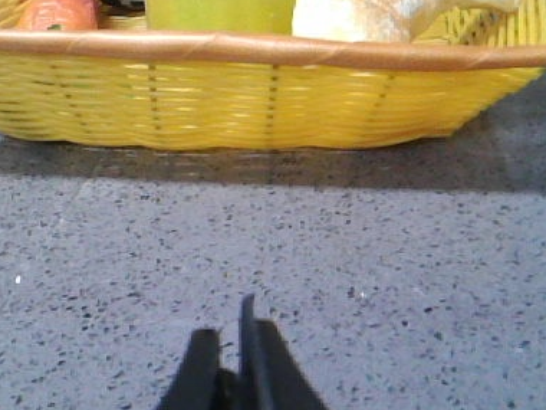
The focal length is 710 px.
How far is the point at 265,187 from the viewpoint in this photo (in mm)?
285

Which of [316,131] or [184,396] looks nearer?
[184,396]

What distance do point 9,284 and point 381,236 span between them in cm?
13.0

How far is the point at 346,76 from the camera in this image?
26.4 cm

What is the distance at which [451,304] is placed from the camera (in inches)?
8.81

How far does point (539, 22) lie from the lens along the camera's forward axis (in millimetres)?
285

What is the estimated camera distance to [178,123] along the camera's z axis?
0.292m

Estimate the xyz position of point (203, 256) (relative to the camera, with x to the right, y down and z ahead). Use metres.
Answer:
(-0.024, 0.018, 0.246)

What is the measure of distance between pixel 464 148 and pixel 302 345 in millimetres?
138

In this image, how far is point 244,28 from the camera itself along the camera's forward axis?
1.066ft

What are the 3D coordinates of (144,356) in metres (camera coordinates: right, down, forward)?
(-0.038, 0.044, 0.207)

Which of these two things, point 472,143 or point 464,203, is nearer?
point 464,203

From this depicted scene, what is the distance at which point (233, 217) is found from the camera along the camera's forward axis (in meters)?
0.267

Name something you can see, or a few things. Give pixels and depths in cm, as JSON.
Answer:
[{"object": "yellow basket", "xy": [199, 97], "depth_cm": 27.7}]

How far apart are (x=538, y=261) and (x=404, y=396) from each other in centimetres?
7.8

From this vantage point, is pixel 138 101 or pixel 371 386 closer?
pixel 371 386

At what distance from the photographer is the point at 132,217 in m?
0.268

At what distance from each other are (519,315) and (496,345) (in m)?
0.016
